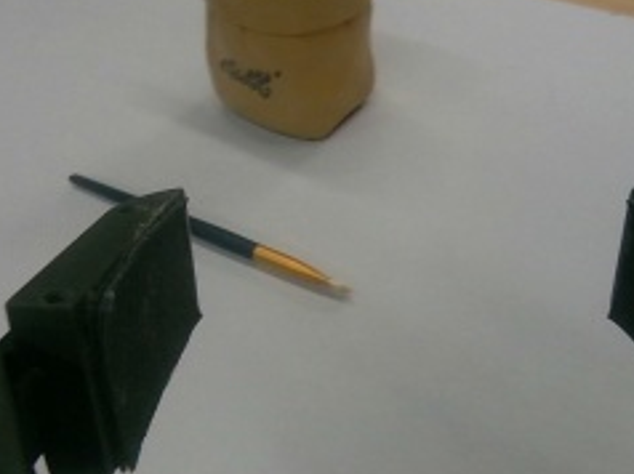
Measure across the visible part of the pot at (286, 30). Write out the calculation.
Actual size ≈ 7.7 cm
Opposite edges: (206, 31), (368, 27)
Size in pixels = √((368 - 206)² + (31 - 27)²) = 162 px
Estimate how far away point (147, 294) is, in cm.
8.2
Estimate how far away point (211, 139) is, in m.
0.297
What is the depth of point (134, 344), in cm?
7.7
